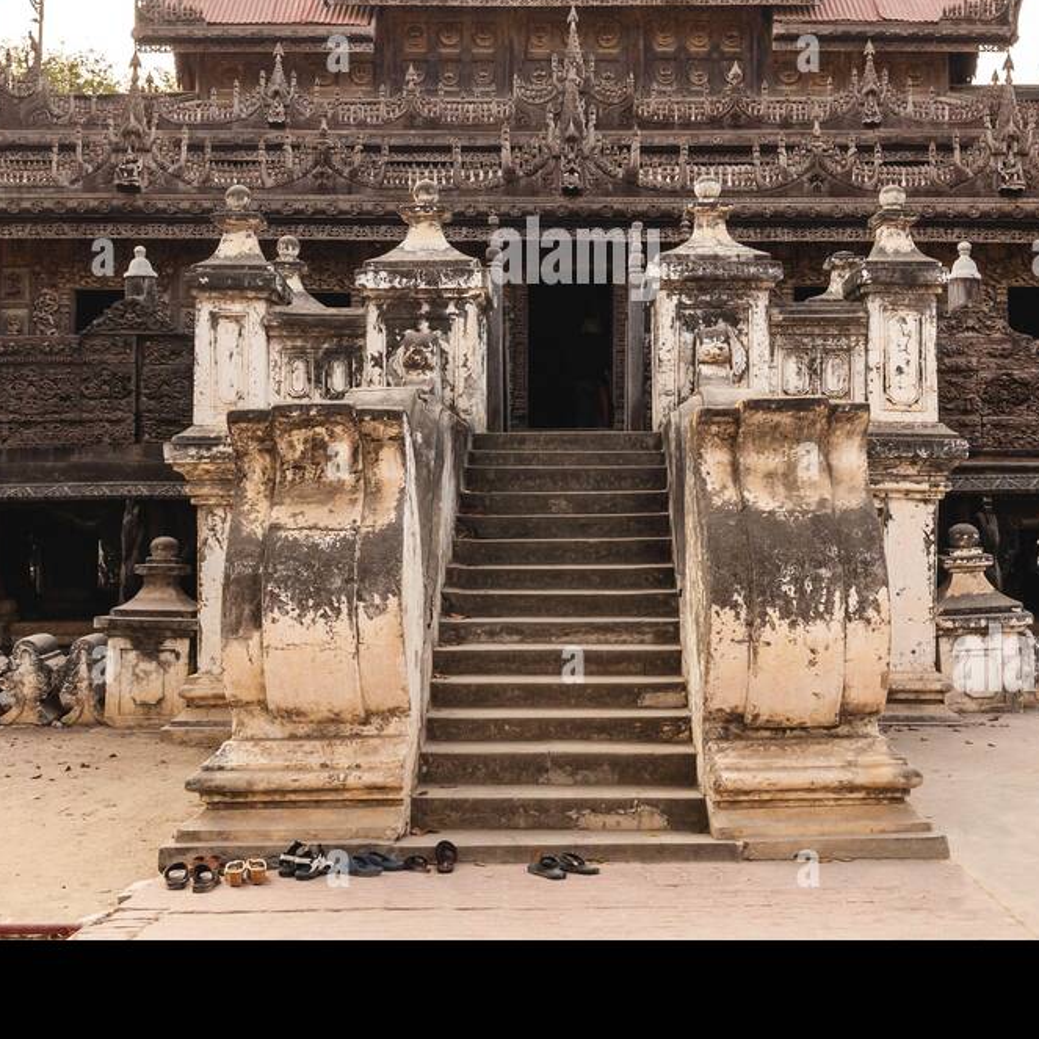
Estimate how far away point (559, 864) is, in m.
5.473
